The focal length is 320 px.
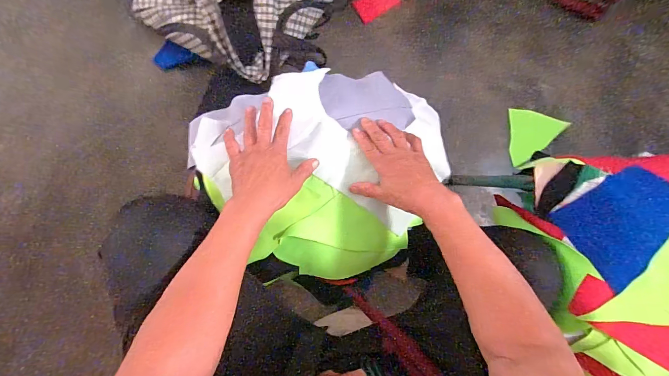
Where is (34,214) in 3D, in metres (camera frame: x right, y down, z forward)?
(-0.670, 0.059, 0.719)

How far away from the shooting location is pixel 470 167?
1189mm

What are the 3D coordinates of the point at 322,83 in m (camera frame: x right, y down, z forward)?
(-0.018, -0.160, 0.491)

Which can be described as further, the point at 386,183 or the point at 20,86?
the point at 20,86

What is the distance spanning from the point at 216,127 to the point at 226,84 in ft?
0.861

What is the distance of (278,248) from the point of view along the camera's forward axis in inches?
19.09

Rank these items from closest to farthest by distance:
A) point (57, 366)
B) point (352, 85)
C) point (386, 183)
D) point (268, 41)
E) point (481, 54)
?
point (386, 183) < point (352, 85) < point (268, 41) < point (57, 366) < point (481, 54)

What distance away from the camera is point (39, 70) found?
74.9 centimetres

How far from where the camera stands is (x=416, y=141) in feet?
1.557

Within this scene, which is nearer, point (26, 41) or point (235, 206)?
point (235, 206)

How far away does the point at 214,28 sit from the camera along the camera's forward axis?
2.230 feet

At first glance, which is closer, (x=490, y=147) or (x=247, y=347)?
(x=247, y=347)

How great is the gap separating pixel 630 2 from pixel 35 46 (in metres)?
1.689

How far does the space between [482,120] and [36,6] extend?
125.4 centimetres

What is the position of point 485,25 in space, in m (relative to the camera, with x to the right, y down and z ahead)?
(0.472, -0.509, 1.007)

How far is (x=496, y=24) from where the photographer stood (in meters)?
0.987

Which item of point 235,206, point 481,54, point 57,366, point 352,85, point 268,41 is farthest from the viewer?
point 481,54

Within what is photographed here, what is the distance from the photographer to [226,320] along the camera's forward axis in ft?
1.131

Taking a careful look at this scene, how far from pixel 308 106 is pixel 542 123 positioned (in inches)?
29.77

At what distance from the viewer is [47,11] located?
742 millimetres

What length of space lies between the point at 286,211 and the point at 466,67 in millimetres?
897

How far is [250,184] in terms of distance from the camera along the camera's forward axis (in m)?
0.400

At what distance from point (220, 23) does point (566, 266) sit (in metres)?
0.752
